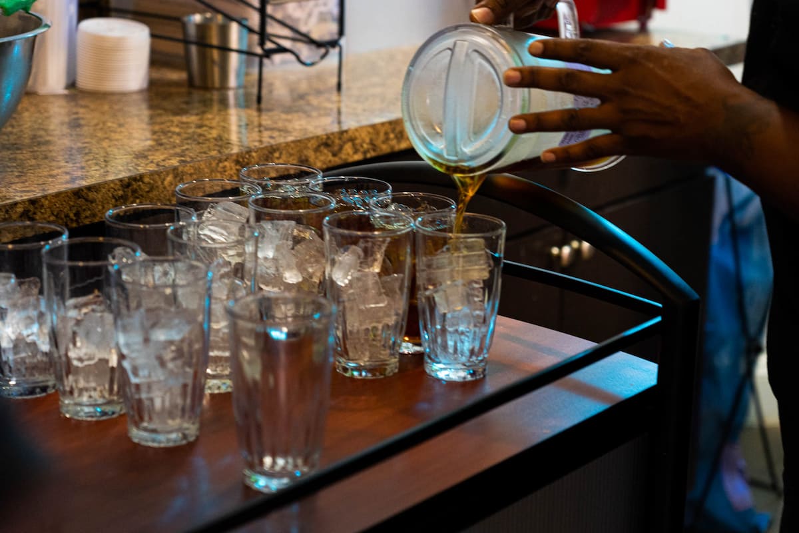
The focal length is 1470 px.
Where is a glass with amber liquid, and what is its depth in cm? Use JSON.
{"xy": [413, 211], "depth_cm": 125.2}
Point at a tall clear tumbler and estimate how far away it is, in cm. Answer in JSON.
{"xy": [280, 384], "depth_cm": 100.4}
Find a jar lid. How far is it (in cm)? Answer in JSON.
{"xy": [461, 98], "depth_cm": 123.7}
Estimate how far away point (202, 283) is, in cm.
104.0
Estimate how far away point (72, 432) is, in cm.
108.9
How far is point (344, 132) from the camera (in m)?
1.817
